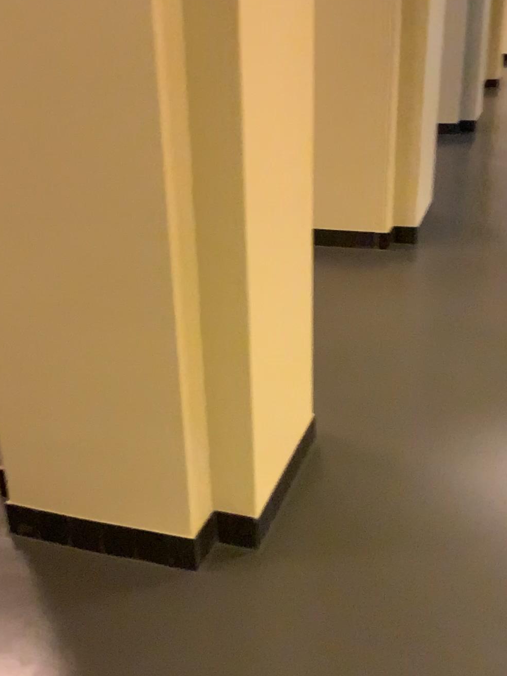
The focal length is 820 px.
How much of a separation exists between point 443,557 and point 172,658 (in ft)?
2.40

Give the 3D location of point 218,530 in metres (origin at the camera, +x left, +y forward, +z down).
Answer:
(0.09, 2.13, 0.50)

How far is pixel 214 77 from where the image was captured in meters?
1.66

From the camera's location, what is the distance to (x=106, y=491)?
6.82 feet

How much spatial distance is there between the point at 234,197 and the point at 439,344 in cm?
172

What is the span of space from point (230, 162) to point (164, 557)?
1.02 metres

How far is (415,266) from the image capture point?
4.12m

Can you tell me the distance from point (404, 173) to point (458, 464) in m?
2.21

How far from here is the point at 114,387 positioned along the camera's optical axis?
1.94 m

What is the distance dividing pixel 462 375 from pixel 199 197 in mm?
1592

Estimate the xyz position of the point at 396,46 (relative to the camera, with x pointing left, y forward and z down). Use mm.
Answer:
(-701, 4047, -1429)

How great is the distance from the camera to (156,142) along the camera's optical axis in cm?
164

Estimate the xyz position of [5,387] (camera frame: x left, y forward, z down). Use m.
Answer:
(0.63, 2.05, 0.12)

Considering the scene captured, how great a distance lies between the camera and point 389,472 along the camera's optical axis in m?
2.44

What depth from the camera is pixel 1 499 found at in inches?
91.0

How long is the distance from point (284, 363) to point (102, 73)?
900mm

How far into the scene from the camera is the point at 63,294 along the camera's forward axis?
6.18ft

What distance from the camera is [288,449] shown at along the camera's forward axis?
7.46 feet
